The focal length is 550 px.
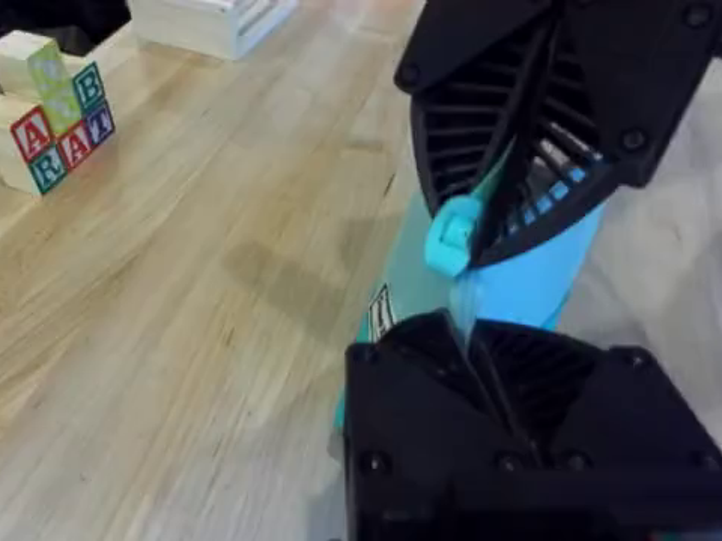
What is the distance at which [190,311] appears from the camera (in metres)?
0.323

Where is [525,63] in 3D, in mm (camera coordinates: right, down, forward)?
(52, -65, 175)

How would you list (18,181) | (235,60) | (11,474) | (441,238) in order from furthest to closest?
(235,60) > (18,181) > (11,474) > (441,238)

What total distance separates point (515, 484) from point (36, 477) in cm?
25.1

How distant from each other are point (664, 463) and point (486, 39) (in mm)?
130

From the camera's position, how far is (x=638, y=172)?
0.155m

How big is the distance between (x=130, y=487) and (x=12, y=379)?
9.4cm

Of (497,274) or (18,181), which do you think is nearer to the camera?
(497,274)

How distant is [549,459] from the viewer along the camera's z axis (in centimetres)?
10.8

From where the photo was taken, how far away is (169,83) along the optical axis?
488 millimetres

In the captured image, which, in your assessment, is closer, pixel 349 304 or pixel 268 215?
pixel 349 304

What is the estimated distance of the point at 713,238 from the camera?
403 millimetres

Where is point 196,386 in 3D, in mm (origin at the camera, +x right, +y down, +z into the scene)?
(-89, 63, 292)

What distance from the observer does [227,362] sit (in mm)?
303

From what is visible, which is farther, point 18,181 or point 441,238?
point 18,181

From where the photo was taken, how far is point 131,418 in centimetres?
27.7

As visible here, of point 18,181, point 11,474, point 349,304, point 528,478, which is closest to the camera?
point 528,478

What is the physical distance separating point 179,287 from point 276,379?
0.090 meters

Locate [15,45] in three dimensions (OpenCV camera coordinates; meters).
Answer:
(-0.220, -0.143, 0.343)

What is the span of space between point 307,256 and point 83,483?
18.1 centimetres

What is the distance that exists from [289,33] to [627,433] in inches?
21.58

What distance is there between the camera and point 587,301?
35.3cm

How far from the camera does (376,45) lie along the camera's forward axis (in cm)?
56.1
